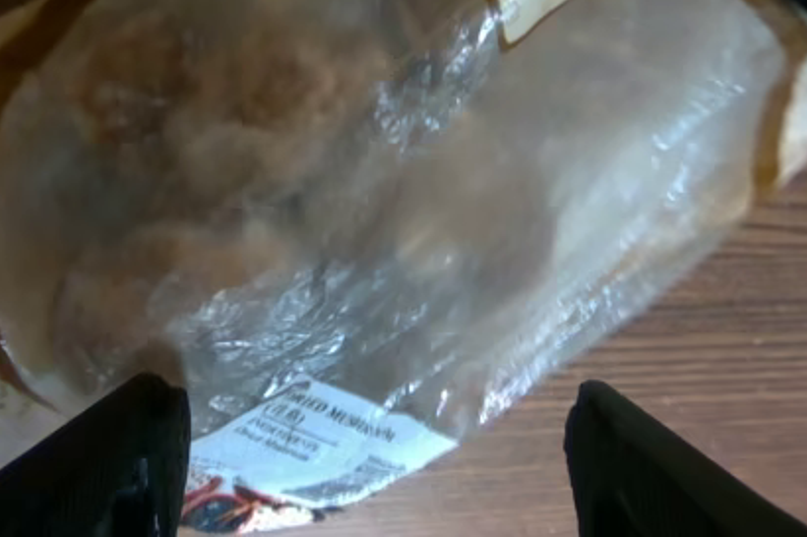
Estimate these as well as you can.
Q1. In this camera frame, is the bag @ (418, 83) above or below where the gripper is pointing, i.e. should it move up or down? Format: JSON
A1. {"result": "up"}

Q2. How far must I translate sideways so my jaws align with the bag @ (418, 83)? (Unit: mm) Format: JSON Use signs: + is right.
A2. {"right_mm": 9}

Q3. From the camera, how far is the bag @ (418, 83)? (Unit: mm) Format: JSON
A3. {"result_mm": 110}

